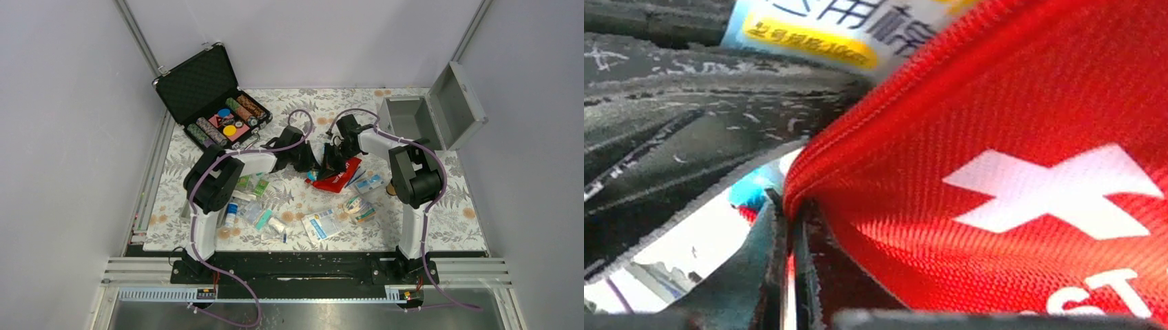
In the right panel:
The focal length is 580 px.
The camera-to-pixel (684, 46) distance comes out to 99 millimeters.
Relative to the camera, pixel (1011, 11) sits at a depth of 88 millimeters.
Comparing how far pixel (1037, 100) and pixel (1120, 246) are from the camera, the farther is pixel (1120, 246).
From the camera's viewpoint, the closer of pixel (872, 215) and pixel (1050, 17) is pixel (1050, 17).
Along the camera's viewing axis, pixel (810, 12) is 98 millimeters out.
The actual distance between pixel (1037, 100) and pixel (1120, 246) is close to 40 millimeters.
